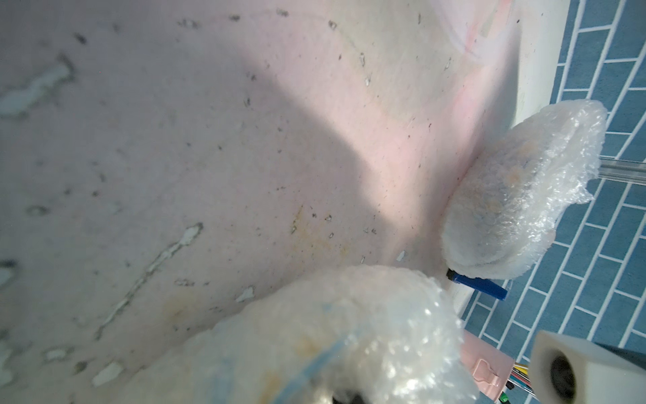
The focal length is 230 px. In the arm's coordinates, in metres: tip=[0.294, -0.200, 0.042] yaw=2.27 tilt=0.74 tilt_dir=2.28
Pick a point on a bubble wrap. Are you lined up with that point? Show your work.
Bubble wrap: pixel (528, 177)
Spot straight below the gripper: (278, 300)
Offset right in the image: about 0.212 m
Offset up in the image: about 0.027 m
Image right, in the arm's axes = (cos(yaw), sin(yaw)) = (cos(2.27), sin(2.27)) = (-0.644, 0.765)
Image up, in the arm's axes = (-sin(yaw), cos(yaw)) = (-0.765, -0.644)
Move = offset right * image right + offset up * image up = 0.212 * (-0.644, 0.765) + 0.027 * (-0.765, -0.644) = (-0.157, 0.145) m
New position = tip + move = (0.294, -0.200) + (-0.157, 0.145) = (0.137, -0.055) m
Length of the move = sqrt((-0.157)^2 + 0.145^2) = 0.214 m
Lined up (within 0.02 m)? 0.214 >= 0.02, so no
